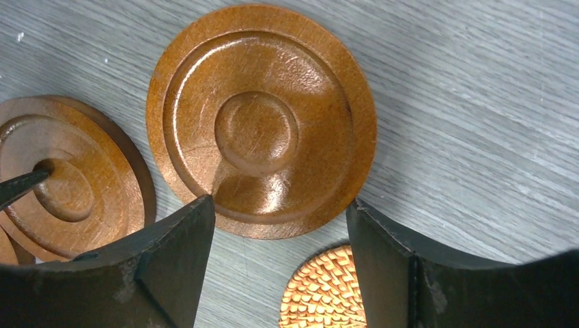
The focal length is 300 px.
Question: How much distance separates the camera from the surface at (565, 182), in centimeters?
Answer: It's about 13.0 cm away.

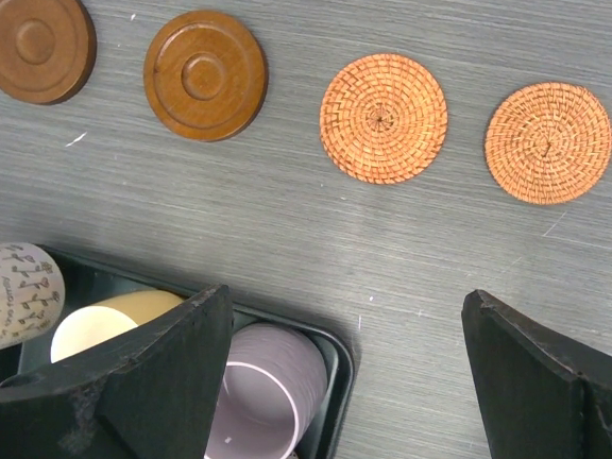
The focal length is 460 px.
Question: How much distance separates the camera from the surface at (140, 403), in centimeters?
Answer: It's about 8.9 cm away.

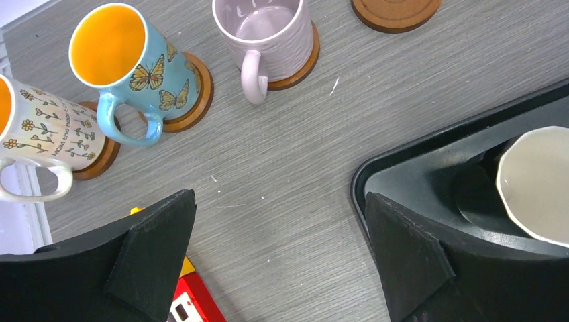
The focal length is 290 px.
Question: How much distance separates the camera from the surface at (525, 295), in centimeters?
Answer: It's about 5.3 cm away.

